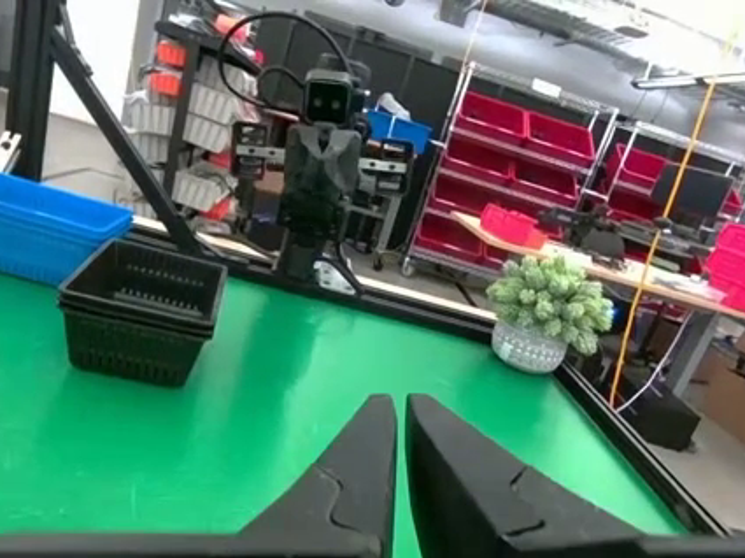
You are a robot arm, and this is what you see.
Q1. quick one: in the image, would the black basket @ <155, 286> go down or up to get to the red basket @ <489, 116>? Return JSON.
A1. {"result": "up"}

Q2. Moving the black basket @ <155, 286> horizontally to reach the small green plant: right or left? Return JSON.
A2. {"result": "right"}

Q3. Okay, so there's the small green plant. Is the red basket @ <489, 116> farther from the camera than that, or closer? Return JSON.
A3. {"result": "farther"}

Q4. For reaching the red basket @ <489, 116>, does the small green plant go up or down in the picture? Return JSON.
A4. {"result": "up"}

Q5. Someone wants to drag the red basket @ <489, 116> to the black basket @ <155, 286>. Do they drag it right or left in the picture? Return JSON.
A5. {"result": "left"}

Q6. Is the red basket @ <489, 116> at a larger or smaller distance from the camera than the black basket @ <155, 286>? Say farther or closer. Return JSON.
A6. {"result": "farther"}

